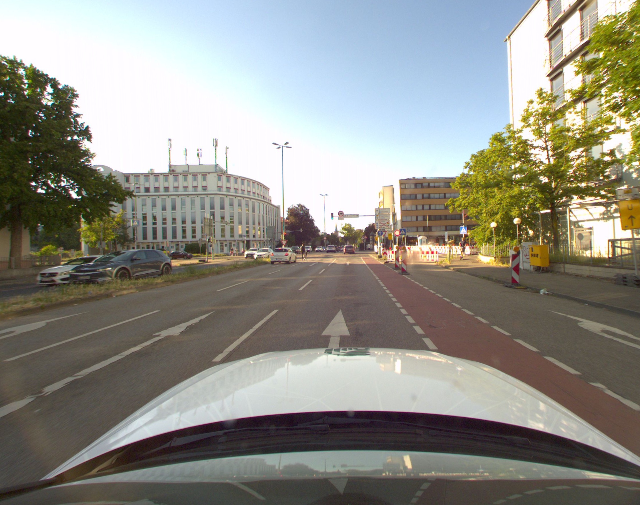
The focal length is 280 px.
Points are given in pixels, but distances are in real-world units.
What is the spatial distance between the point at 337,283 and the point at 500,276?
7.28 metres

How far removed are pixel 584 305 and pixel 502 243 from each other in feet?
45.9

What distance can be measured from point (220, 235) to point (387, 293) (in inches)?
2782

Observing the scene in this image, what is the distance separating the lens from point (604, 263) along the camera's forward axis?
1049 cm

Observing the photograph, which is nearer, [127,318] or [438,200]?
[127,318]

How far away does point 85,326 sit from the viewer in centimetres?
621

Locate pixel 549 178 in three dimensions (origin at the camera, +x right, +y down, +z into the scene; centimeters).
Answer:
(1055, -336, 1175)

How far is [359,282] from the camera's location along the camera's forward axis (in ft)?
38.5

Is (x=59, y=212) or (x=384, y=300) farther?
(x=59, y=212)

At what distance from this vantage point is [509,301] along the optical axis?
7.08 metres

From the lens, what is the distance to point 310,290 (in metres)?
9.71

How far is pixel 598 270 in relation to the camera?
370 inches

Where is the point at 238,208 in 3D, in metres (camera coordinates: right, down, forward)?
(-21.66, -11.95, 76.97)

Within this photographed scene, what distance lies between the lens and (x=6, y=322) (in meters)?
6.87

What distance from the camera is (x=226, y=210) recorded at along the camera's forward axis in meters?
74.7

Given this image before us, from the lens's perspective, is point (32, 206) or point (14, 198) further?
point (32, 206)

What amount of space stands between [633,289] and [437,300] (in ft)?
19.2

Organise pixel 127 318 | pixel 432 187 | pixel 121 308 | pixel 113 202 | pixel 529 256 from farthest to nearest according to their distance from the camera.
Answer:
pixel 432 187 > pixel 113 202 > pixel 529 256 > pixel 121 308 > pixel 127 318

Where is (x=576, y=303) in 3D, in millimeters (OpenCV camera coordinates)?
(6688, 1319, 6691)

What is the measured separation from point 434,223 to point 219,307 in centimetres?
7074

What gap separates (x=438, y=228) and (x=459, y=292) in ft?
220

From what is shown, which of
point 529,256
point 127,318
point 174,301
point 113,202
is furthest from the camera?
point 113,202

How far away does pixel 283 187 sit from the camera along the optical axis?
35.0 metres
